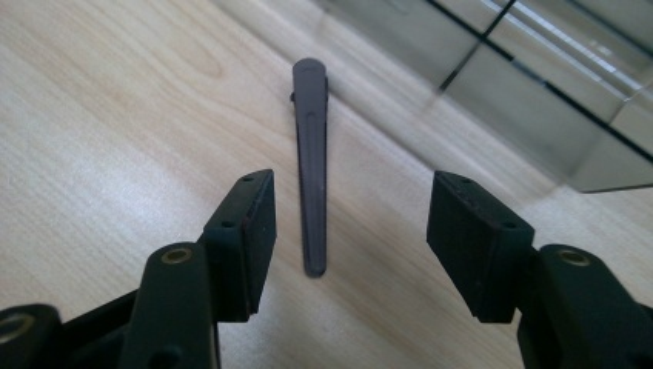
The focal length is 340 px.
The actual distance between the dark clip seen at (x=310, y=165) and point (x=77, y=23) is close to 11.5 cm.
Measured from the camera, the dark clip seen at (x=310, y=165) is 12.2 cm away.
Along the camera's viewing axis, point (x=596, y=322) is 5.2 cm out.
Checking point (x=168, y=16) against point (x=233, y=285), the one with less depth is point (x=233, y=285).
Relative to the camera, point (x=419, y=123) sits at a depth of 13.1 cm.
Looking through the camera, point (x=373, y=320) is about 12.1 cm away.
